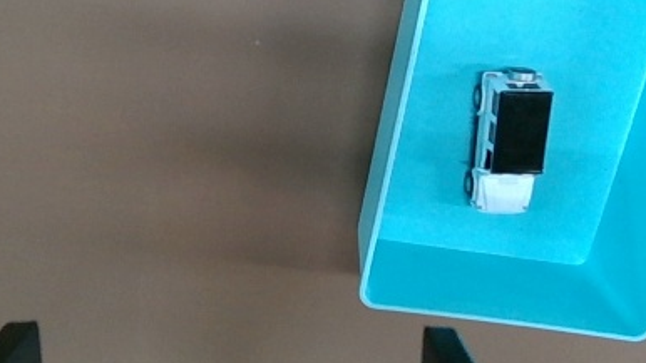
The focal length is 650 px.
Query: Is my end effector aligned on the bin located at column 402, row 106 inside 5 centimeters? Write 1 for yes and 0 for no.
Result: 0
Query: How much distance separates the camera from the bin located at column 402, row 106 in cm? Just the number.
Result: 45.8
